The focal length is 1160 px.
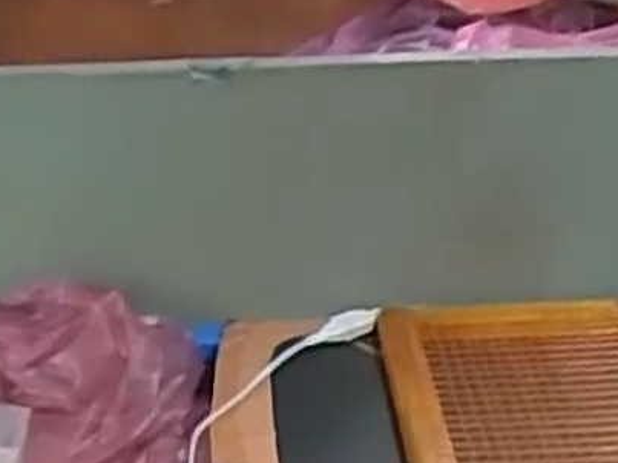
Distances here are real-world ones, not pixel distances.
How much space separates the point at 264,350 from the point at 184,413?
8.4 centimetres

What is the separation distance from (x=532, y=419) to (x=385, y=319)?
164 millimetres

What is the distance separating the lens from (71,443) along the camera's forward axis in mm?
946

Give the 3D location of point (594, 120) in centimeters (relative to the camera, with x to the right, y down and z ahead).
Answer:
(23.9, -9.3, 100.1)

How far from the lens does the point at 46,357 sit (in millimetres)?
938

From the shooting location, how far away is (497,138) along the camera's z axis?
3.297 feet

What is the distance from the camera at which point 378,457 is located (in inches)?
35.20

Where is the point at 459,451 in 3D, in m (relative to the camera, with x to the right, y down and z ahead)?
(0.111, 0.164, 0.867)

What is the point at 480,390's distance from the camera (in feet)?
2.98

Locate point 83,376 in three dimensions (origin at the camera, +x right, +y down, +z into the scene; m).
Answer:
(-0.185, 0.119, 0.942)

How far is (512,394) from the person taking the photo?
90.1cm

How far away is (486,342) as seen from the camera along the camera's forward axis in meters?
0.96

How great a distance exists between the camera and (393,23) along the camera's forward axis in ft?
4.03

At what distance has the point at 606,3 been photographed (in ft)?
4.17

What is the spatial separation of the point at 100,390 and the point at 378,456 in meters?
0.23

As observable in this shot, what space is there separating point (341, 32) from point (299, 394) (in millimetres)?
452
